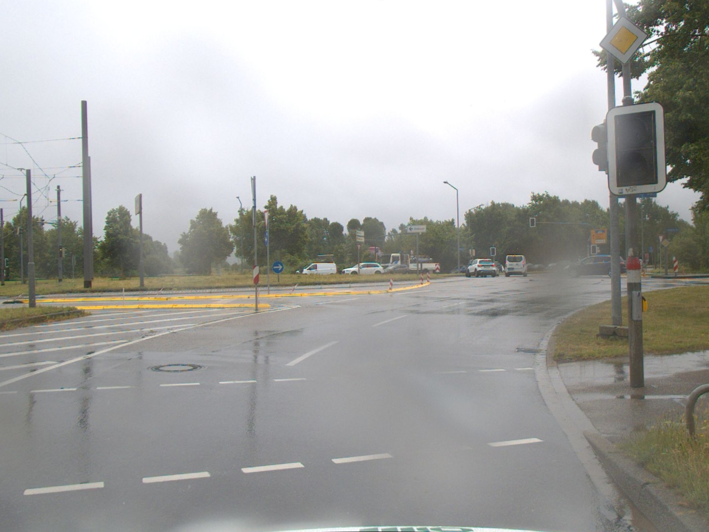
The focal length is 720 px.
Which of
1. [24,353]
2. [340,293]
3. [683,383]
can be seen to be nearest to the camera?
[683,383]

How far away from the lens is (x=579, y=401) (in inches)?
306

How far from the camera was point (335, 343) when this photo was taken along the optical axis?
12.9 m

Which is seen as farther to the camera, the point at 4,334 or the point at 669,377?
the point at 4,334

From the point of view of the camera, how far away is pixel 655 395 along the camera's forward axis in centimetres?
793

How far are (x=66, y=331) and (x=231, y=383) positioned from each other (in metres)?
7.61

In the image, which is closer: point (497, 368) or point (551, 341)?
point (497, 368)

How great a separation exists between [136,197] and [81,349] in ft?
70.8

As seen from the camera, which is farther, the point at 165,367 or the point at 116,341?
the point at 116,341

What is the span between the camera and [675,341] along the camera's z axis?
11871 mm

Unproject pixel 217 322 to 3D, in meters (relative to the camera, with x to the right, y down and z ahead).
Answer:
(-3.25, 1.28, 17.10)

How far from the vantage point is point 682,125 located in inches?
622

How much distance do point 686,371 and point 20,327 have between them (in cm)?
1327

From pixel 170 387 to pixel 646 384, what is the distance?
18.7 feet

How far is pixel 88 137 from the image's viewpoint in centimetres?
3483

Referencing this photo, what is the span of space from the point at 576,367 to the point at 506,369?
1.09 m

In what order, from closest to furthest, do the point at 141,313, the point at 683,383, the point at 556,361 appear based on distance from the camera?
1. the point at 683,383
2. the point at 556,361
3. the point at 141,313

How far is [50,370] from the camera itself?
9.90m

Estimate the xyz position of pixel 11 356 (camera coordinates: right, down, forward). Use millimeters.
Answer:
(-5322, 1336, 11308)

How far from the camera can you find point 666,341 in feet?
38.5

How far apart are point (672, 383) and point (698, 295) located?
17302 mm

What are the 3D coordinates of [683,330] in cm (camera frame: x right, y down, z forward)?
(645, 120, 1385)

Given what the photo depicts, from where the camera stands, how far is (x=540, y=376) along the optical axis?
9.56m
